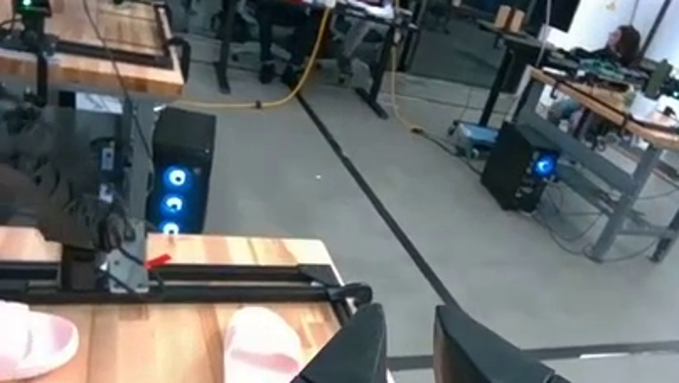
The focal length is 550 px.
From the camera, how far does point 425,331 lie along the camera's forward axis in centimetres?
227.0

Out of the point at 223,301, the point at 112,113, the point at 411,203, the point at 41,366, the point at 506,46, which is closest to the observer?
the point at 41,366

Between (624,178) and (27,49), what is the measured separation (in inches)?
117.50

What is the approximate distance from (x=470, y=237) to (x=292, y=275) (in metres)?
2.408

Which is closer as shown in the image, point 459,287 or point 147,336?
point 147,336

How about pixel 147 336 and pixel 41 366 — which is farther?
pixel 147 336

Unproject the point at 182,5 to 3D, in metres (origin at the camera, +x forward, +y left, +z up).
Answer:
(4.849, 1.315, 1.558)

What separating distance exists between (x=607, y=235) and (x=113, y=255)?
10.321 feet

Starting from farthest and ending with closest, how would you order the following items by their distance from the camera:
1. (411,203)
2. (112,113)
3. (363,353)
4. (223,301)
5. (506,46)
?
(506,46), (411,203), (112,113), (223,301), (363,353)

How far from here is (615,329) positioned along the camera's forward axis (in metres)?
2.617

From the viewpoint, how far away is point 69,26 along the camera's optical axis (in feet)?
6.078

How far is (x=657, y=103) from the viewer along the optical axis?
3152 millimetres

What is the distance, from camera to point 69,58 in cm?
160.5

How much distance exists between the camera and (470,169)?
4135mm

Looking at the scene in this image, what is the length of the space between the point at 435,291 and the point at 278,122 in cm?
197.6

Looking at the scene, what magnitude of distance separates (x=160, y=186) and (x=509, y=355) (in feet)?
7.127

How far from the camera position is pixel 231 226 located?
265.7 cm

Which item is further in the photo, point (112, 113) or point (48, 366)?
point (112, 113)

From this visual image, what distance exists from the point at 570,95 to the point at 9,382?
357.5cm

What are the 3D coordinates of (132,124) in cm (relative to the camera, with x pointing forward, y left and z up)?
(183.6, 66.6, 21.5)

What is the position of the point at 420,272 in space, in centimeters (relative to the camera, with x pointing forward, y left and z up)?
(268.4, -40.1, -39.9)

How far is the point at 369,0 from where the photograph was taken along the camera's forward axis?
4.600m

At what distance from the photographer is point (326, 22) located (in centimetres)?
462.1
